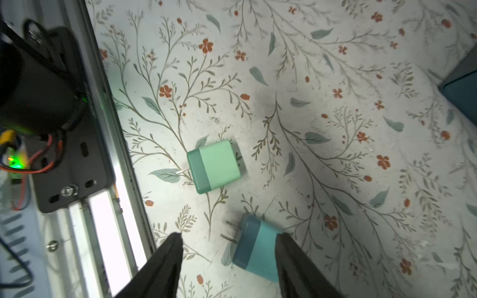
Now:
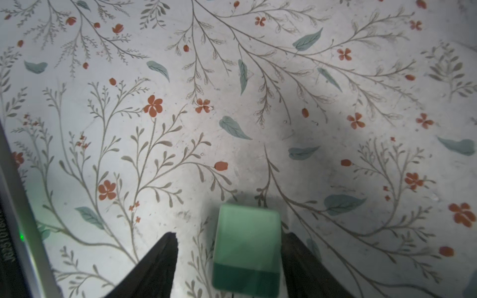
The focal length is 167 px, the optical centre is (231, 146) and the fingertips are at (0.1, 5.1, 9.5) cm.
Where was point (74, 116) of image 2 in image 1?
[147, 36]
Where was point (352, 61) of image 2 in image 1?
[346, 56]
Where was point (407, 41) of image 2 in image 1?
[385, 53]
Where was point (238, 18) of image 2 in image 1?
[277, 4]
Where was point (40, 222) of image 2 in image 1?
[115, 99]
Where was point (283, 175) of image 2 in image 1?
[283, 113]
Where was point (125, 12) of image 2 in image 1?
out of view
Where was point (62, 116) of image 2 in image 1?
[138, 34]
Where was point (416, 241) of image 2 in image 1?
[352, 169]
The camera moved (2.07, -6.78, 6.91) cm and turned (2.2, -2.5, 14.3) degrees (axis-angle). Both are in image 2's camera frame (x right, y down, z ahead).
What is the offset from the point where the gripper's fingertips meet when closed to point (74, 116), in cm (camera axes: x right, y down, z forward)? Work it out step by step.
Match in image 1: (147, 36)
Lens distortion: small
With the camera's turn undone = (147, 36) rotated by (-2.2, 2.5, -14.3) degrees = (135, 69)
Shift in x = 135 - 74 = 61 px
Pixels from centre = 135 - 231 = -96 px
Depth = (focal length · move right - pixels from centre · move ahead) / shift = (167 · 2.07 - (-96) · 6.91) / 61 = (345.69 - (-663.36)) / 61 = 1009.05 / 61 = 16.5 cm
Right of the camera ≈ -15.6 cm
Down from the camera ≈ -2.8 cm
From the fingertips = (right, down, depth) - fingertips = (-15.6, -2.8, 16.5) - (0.1, 5.1, 9.5) = (-15.7, -7.9, 7.0) cm
Would the fingertips close on that exact spot? no
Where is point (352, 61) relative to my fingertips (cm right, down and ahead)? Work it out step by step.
Match in image 1: (346, 56)
Lens distortion: small, but non-square pixels can throw off triangulation
Depth by eye ≈ 15.5 cm
Right of the camera ≈ 11.2 cm
Down from the camera ≈ -7.3 cm
From the fingertips = (right, down, depth) - fingertips = (11.2, -7.3, 15.5) - (0.1, 5.1, 9.5) = (11.1, -12.4, 6.0) cm
Would the fingertips close on that exact spot? no
